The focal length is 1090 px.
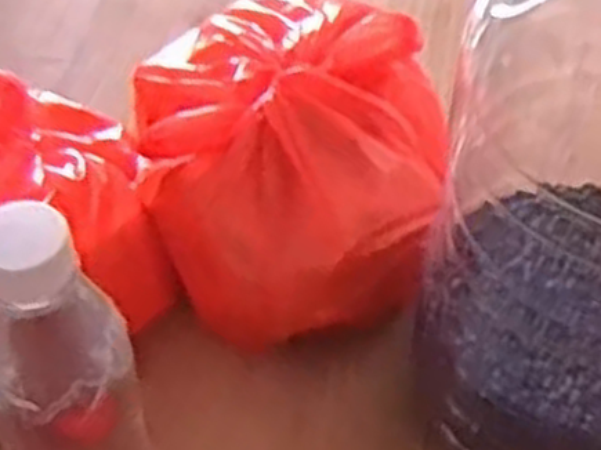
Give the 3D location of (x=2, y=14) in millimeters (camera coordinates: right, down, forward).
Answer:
(-228, -161, 851)

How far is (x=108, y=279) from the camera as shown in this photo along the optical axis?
61.1 centimetres

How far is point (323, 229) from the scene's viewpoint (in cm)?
57.4

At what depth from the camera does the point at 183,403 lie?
1.976ft

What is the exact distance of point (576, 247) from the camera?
0.552 meters

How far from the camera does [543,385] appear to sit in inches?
19.31

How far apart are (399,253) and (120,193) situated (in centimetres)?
15.5

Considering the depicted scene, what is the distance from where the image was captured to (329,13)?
644 mm

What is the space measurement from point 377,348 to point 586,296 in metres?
0.126

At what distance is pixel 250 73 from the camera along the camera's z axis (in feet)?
1.967

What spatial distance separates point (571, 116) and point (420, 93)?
119 millimetres

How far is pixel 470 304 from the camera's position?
0.521 m

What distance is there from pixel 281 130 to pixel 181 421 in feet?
0.553

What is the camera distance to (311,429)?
1.913 feet

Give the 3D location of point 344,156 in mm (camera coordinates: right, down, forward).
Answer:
(23, -36, 580)

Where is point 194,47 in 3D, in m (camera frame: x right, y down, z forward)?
(-0.065, -0.108, 0.675)
